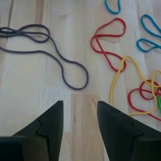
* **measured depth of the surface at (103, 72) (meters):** 0.220
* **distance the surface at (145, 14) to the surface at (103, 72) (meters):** 0.169
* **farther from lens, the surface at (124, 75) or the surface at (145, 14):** surface at (145, 14)
